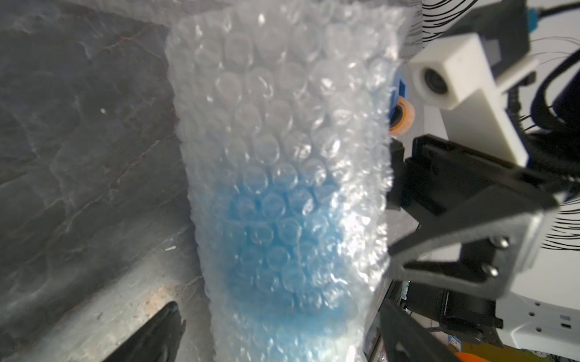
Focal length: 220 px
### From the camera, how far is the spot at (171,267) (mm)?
about 120 mm

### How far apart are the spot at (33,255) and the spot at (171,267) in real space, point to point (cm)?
about 5.5 cm

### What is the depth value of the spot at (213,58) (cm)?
about 6.4 cm

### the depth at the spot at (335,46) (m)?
about 0.062 m

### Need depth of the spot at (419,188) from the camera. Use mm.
about 204 mm

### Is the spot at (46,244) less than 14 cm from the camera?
yes

